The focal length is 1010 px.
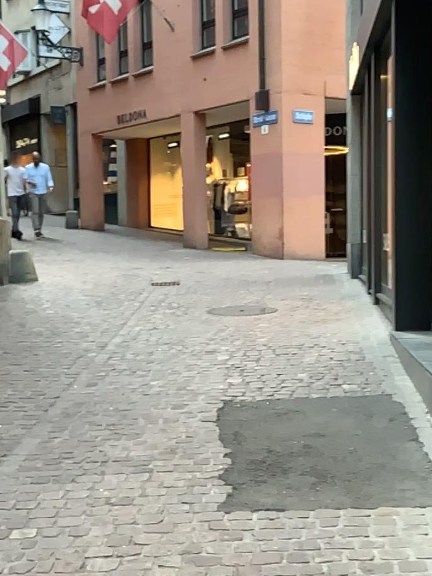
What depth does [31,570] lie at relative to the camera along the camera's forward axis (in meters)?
3.41

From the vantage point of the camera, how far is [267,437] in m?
4.97

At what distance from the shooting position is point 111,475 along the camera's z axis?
4.47 metres

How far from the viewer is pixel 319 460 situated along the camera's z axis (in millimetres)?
4534

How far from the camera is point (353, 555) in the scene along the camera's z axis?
3409 mm

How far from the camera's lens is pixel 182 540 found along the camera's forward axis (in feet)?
11.9
